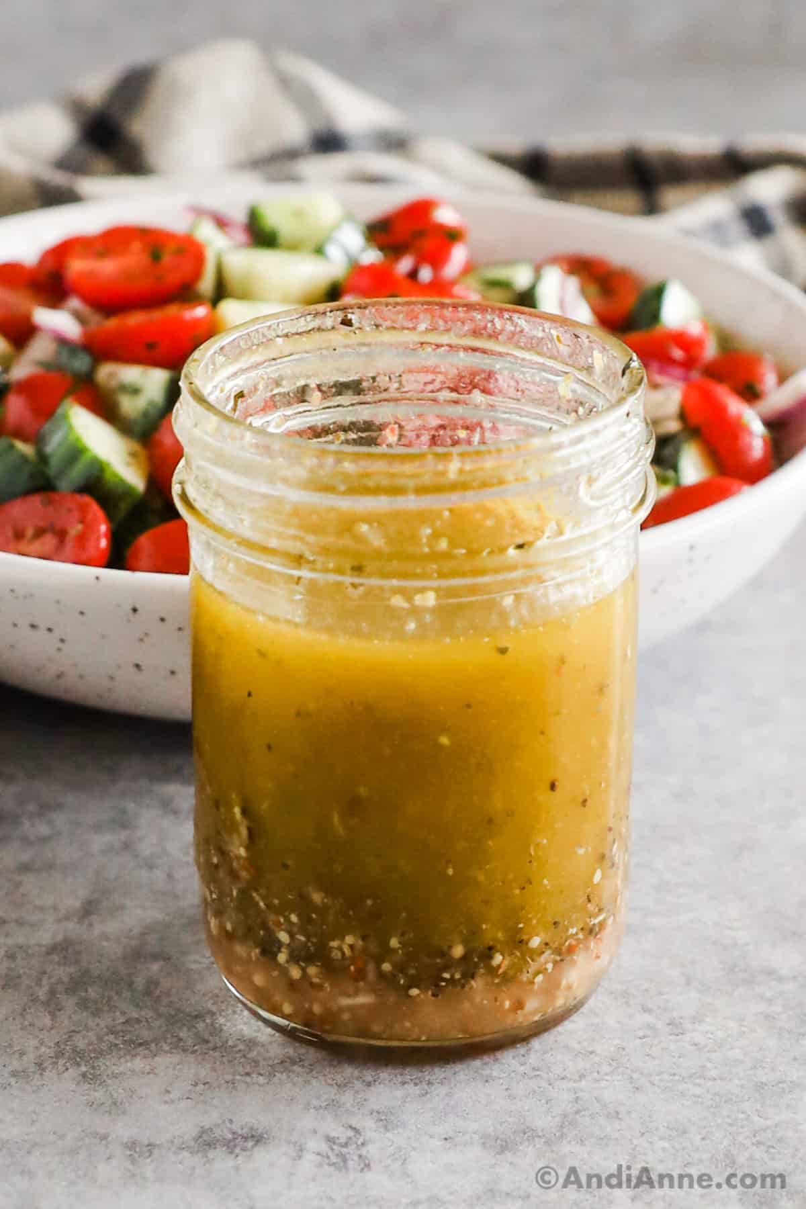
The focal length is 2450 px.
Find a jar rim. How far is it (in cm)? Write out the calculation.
Pixel: (420, 330)
Edge pixels: (185, 363), (642, 377)
Span in pixels = √((642 - 185)² + (377 - 363)²) = 457 px
Actual span ≈ 7.1 cm
Distance = focal length × actual span / span in pixels = 2450 × 7.1 / 457 = 38.1 cm
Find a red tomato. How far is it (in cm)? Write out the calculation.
Pixel: (132, 267)
Edge pixels: (63, 275), (203, 259)
Span in pixels = √((203 - 63)² + (275 - 259)²) = 141 px
Actual span ≈ 3.1 cm
Distance = focal length × actual span / span in pixels = 2450 × 3.1 / 141 = 53.9 cm
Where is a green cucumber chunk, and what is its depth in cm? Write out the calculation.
Pixel: (93, 459)
Edge pixels: (48, 421), (139, 498)
Span in pixels = √((139 - 48)² + (498 - 421)²) = 119 px
Actual span ≈ 2.3 cm
Distance = focal length × actual span / span in pixels = 2450 × 2.3 / 119 = 47.4 cm
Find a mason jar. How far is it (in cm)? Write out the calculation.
Pixel: (416, 661)
Edge pixels: (410, 1042), (416, 305)
Span in pixels = √((416 - 410)² + (1042 - 305)²) = 737 px
Actual span ≈ 11.1 cm
Distance = focal length × actual span / span in pixels = 2450 × 11.1 / 737 = 36.9 cm
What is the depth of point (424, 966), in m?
0.369
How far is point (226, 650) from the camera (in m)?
0.368
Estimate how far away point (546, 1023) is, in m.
0.385
